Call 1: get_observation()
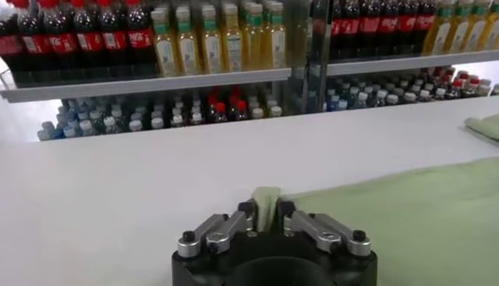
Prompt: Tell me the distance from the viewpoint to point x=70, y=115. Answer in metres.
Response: ~0.963 meters.

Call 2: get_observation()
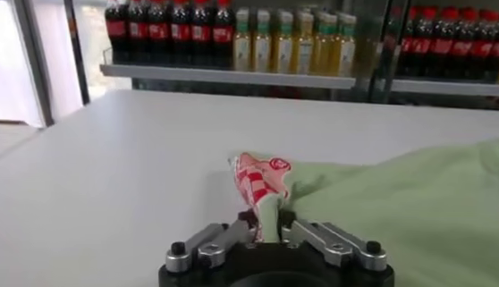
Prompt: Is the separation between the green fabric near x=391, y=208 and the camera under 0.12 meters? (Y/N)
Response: N.

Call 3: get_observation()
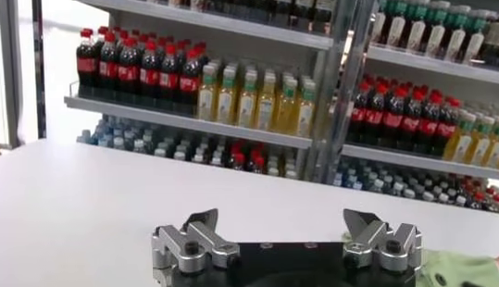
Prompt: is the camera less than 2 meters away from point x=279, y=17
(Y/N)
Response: Y.

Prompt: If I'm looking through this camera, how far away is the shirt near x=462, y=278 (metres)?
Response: ~0.377 meters.

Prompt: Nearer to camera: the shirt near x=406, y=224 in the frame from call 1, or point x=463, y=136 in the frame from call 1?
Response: The shirt near x=406, y=224 in the frame from call 1.

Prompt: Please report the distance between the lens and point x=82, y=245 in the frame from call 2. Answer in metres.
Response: ~0.206 meters.

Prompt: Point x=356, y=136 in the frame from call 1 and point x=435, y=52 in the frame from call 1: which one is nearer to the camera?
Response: Point x=356, y=136 in the frame from call 1.

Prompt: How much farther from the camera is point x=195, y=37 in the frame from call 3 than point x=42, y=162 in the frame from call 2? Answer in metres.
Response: 1.047 meters.

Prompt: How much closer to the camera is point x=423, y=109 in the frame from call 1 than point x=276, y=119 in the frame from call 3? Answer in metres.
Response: 0.713 meters.

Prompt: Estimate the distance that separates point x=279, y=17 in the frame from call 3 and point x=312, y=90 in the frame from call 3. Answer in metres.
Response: ~0.275 meters.

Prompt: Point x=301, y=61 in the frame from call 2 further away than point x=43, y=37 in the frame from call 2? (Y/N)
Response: N.

